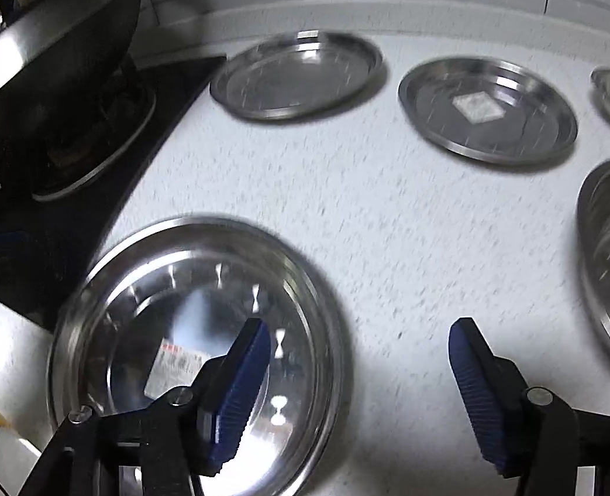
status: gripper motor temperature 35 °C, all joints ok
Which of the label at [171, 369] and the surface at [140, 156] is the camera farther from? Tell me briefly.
The surface at [140, 156] is the more distant one.

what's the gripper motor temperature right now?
35 °C

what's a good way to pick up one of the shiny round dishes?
grip it by the rim

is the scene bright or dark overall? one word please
bright

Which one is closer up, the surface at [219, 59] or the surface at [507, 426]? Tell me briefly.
Closer: the surface at [507, 426]

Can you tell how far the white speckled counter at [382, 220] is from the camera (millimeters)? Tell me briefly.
I'd estimate 251 millimeters.

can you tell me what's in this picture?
a two-fingered gripper is over a speckled white counter with several shiny metal dishes on it, next to a black stove area on the left.

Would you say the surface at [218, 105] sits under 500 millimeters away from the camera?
yes

